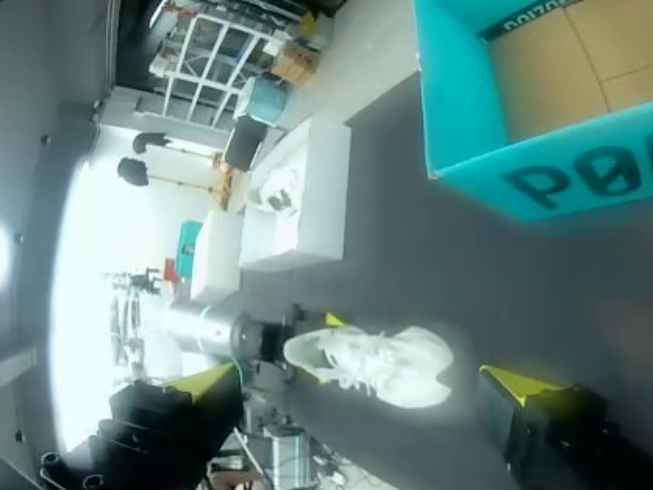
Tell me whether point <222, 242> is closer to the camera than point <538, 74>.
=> Nope
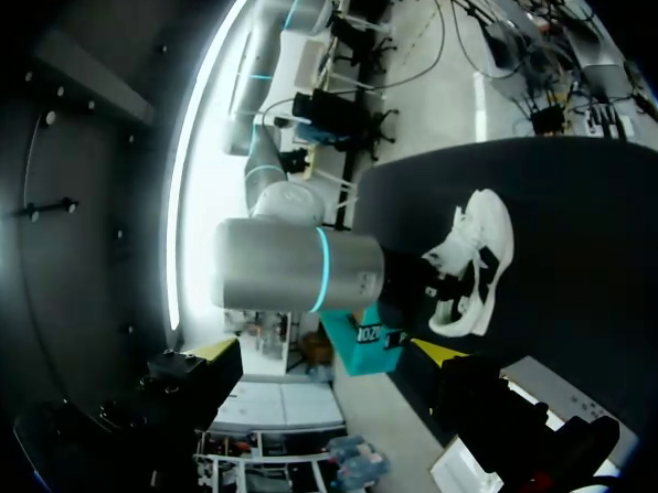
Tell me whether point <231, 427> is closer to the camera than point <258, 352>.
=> Yep
